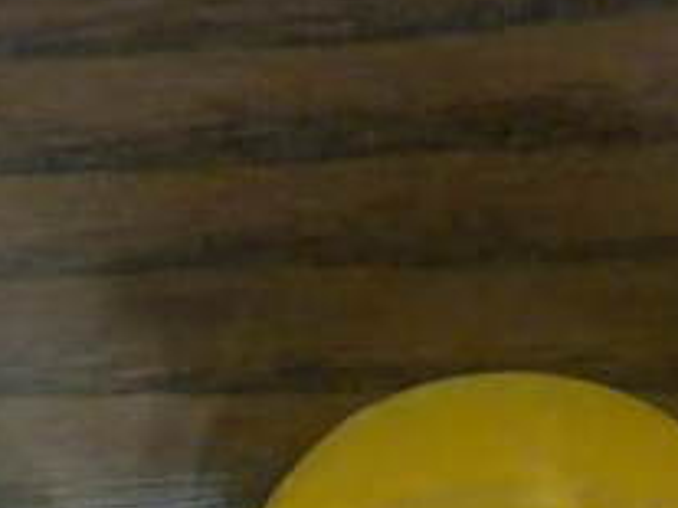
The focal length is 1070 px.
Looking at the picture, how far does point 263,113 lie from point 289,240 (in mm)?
10

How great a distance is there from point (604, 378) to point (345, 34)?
3.5 cm

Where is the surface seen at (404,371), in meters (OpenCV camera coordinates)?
(0.006, 0.010, 0.091)

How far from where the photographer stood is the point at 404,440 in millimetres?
85

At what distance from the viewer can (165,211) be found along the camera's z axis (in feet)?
0.296

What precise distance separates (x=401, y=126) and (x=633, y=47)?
19 millimetres

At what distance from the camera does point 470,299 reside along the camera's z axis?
0.291 ft

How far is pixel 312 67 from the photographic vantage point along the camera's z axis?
8.5 centimetres

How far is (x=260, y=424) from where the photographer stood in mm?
95

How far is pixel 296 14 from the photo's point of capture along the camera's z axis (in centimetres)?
8.4

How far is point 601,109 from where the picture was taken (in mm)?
83

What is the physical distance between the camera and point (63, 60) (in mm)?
88

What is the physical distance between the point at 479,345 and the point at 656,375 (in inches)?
0.61

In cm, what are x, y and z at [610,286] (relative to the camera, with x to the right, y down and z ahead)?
(2.3, 0.3, 8.7)

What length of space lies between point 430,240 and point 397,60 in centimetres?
1.5

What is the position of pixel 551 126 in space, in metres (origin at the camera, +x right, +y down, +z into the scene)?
(0.017, -0.010, 0.084)

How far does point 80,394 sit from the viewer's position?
0.096 m

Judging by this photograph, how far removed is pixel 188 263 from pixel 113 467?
21 millimetres
